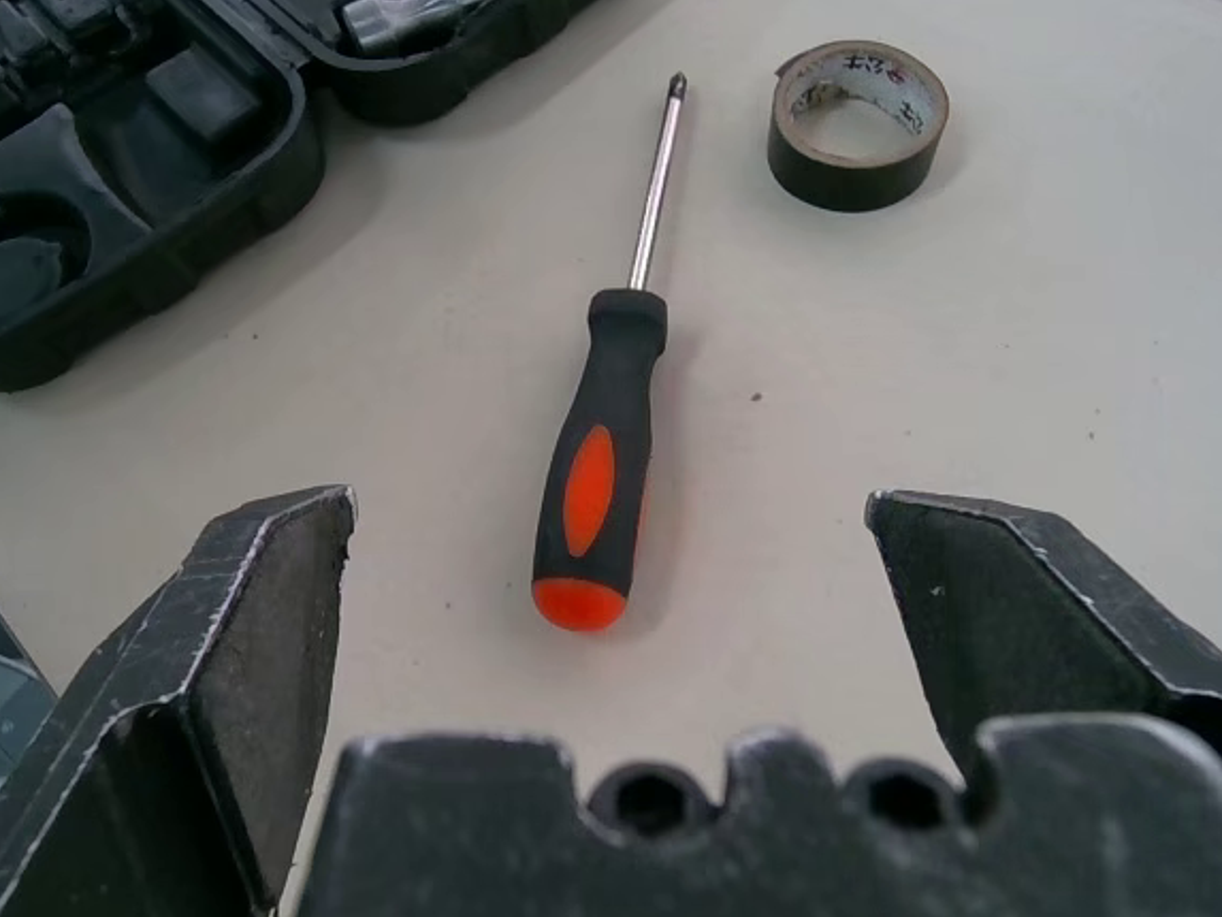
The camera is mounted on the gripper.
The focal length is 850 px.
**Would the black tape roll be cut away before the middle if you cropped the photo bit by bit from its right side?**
Yes.

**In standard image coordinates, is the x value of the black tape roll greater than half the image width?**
Yes.

